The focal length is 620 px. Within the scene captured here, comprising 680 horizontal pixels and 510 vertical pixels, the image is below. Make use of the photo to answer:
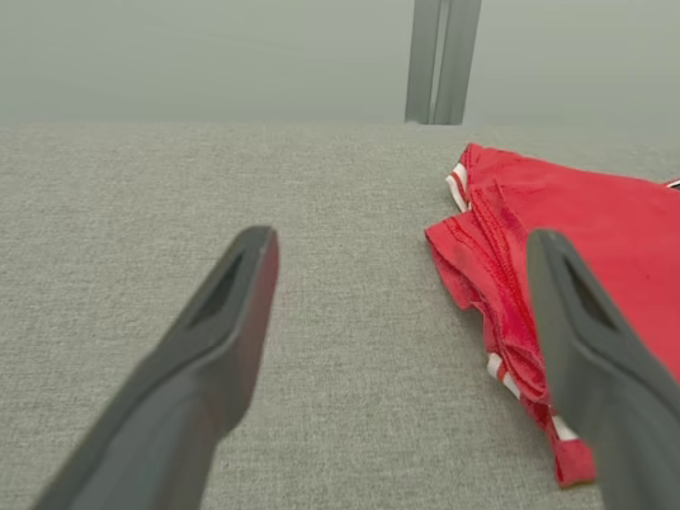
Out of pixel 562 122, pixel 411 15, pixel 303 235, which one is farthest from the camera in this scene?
pixel 562 122

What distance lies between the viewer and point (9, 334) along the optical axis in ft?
0.896

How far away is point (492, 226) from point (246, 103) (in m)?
0.552

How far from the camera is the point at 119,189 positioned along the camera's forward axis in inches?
14.53

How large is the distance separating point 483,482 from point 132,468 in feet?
0.590

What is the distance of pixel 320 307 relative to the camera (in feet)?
0.943

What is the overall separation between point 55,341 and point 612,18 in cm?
73.6

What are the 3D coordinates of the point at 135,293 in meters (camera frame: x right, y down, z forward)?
(-0.094, 0.017, 0.293)

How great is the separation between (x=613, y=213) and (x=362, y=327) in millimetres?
138

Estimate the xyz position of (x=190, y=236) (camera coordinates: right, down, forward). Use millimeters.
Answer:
(-78, -10, 331)

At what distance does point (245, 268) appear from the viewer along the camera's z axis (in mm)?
95

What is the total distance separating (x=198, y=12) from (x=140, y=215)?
453mm

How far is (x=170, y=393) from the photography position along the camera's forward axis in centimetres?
7.4

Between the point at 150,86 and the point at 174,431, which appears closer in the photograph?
the point at 174,431

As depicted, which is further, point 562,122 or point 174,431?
point 562,122

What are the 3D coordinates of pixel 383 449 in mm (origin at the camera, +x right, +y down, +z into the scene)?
(16, 71, 230)

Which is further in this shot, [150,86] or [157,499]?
[150,86]

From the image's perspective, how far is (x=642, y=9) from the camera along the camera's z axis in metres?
0.732

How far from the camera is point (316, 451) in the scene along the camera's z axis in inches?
9.06

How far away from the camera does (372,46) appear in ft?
2.445

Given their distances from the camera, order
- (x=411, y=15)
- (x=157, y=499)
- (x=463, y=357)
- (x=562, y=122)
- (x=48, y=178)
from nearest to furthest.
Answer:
(x=157, y=499) → (x=463, y=357) → (x=48, y=178) → (x=411, y=15) → (x=562, y=122)

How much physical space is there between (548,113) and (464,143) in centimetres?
42.4

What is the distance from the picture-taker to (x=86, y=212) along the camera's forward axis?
35.0 centimetres
